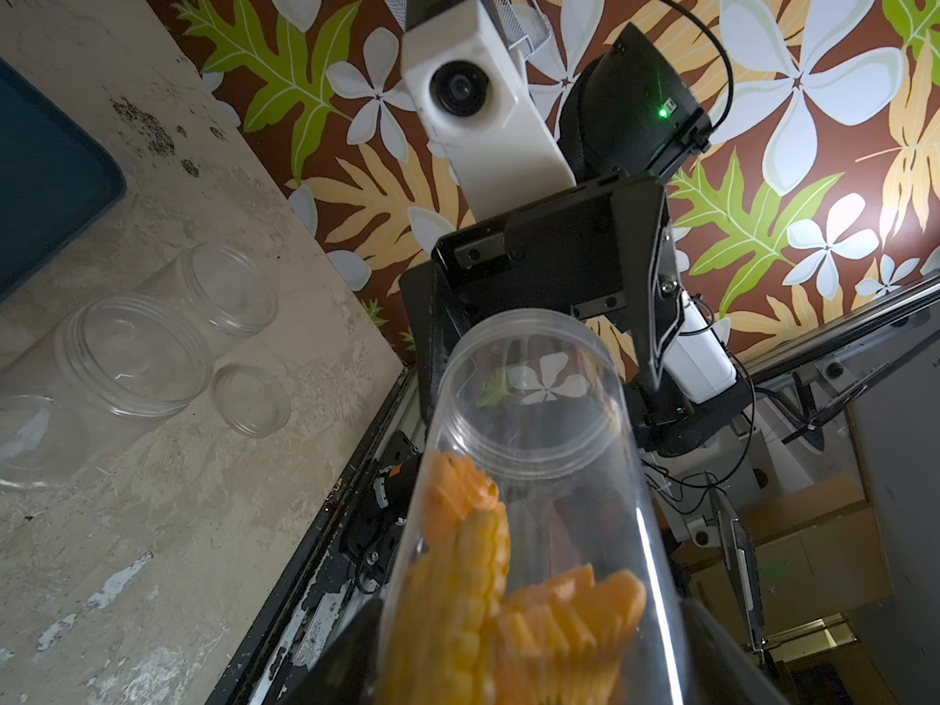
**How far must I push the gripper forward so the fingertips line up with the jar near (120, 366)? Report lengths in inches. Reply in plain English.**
In the gripper's forward direction, the gap from the tips to the jar near (120, 366) measures 5.2 in.

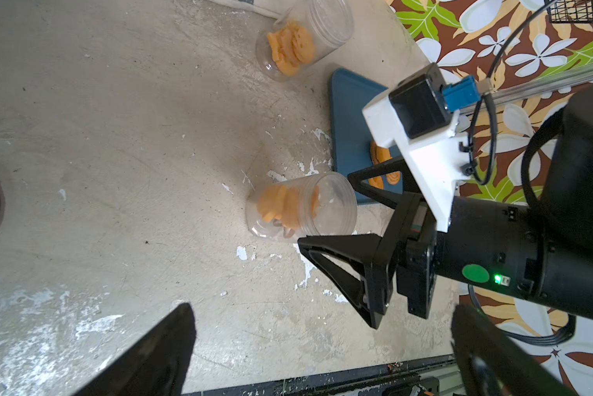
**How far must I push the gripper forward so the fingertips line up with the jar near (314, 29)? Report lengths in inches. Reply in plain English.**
In the gripper's forward direction, the gap from the tips to the jar near (314, 29) measures 9.6 in.

